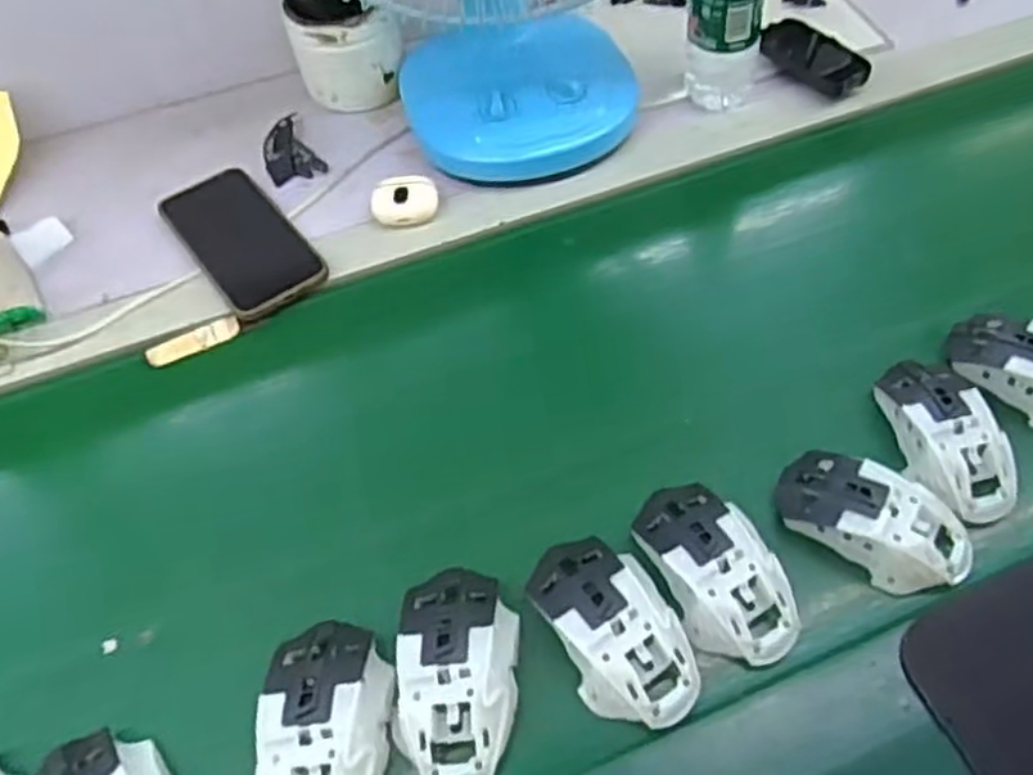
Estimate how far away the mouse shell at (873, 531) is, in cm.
53.0
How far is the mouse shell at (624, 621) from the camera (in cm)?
49.5
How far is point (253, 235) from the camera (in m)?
0.696
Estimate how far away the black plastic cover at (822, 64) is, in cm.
81.0
